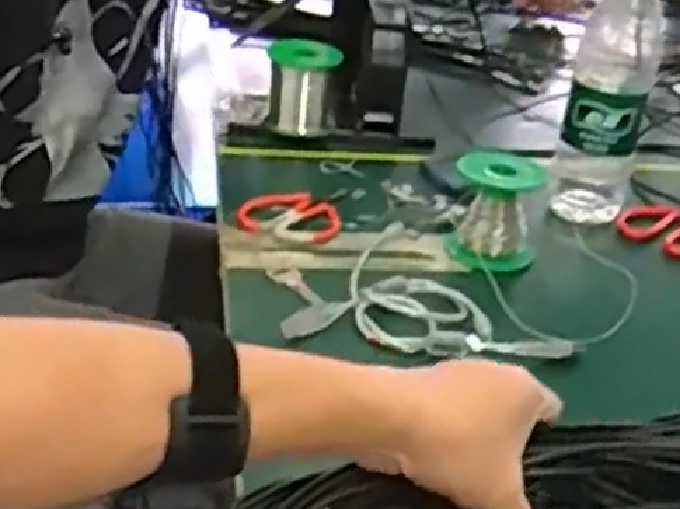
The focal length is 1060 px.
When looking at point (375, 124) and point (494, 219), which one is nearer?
point (494, 219)

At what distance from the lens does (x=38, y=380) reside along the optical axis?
36.7cm

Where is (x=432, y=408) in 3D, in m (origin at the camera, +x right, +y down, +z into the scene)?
(0.041, 0.069, 0.470)

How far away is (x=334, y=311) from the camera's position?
712 mm

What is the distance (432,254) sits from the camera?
0.81m

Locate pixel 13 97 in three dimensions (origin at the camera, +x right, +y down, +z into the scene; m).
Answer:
(-0.293, -0.141, 0.951)

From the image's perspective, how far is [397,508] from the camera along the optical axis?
0.49 meters

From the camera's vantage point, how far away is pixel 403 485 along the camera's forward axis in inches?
19.54

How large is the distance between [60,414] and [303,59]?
65.7cm

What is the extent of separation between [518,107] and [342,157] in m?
0.26

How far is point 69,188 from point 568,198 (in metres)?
0.46

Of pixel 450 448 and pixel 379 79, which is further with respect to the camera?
pixel 379 79

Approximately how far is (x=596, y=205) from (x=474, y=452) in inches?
18.69

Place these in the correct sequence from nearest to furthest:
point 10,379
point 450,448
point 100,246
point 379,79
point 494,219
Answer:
1. point 10,379
2. point 450,448
3. point 494,219
4. point 379,79
5. point 100,246

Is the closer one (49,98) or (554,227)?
(554,227)

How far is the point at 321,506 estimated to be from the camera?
0.48 m

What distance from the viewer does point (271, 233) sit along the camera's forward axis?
813 mm

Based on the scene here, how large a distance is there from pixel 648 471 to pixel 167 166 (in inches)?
49.53

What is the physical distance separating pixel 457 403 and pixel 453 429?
0.046 ft

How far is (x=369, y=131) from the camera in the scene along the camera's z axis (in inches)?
39.04

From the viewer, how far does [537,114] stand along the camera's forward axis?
43.96 inches

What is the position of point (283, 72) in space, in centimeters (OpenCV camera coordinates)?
(-5.1, -16.5, 96.1)

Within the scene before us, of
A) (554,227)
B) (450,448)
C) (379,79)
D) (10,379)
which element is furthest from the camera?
(379,79)
